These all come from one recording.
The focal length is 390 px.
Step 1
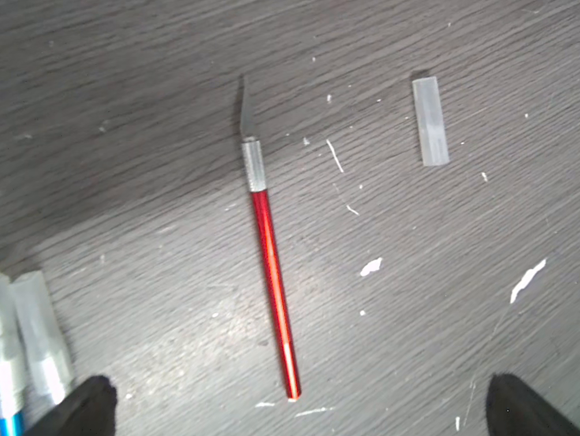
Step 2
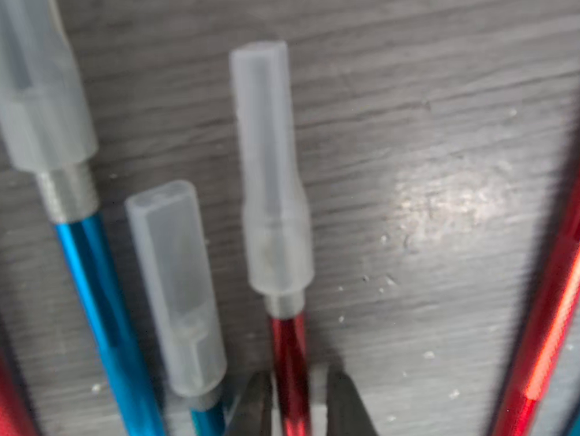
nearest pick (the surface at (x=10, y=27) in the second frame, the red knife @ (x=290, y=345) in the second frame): the surface at (x=10, y=27) in the second frame
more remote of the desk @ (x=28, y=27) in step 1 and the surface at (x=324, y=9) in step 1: the surface at (x=324, y=9) in step 1
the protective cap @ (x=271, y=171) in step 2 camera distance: 6.6 centimeters
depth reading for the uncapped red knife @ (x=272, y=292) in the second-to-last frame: 17.6 centimeters
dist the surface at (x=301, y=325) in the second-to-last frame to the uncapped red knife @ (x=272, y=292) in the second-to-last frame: 2.5 centimeters
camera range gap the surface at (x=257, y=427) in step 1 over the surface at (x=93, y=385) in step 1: 10.0 centimeters
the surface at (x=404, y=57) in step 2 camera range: 6.3 centimeters
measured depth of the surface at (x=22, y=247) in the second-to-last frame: 14.2 centimeters
